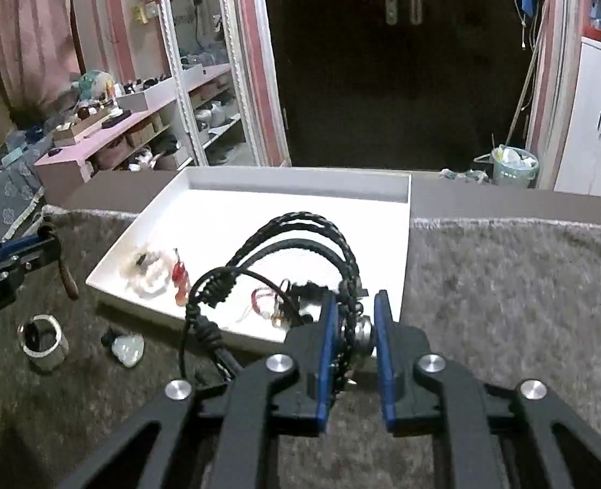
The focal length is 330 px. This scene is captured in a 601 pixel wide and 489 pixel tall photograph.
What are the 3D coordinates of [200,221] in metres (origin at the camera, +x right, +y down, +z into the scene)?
(-0.133, -0.028, 0.429)

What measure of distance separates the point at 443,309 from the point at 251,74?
159.5 cm

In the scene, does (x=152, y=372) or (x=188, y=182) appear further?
(x=188, y=182)

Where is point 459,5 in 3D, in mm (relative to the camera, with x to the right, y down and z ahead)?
(734, -1161, 1172)

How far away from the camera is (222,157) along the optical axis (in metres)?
2.317

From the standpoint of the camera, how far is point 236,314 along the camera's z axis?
12.18 inches

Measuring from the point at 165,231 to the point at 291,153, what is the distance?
175.7 centimetres

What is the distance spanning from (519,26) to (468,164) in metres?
0.880

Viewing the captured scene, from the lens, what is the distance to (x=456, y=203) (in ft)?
1.270

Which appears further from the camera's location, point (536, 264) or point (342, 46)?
point (342, 46)

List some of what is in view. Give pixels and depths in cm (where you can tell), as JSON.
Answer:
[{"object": "double door", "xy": [401, 20], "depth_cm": 133.1}, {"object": "pendant", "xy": [128, 348], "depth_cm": 28.8}, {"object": "tray", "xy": [299, 204]}, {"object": "braided bracelet", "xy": [299, 231]}, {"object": "small cup", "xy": [43, 339]}, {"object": "rug", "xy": [515, 291], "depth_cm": 26.9}]

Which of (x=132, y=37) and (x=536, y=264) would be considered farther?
(x=132, y=37)

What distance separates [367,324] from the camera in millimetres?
108

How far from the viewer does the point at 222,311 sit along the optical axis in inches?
12.40

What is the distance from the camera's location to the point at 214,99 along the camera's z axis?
209.3 centimetres

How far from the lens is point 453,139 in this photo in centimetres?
167.3

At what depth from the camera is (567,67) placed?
945 mm

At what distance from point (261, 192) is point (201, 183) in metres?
0.105
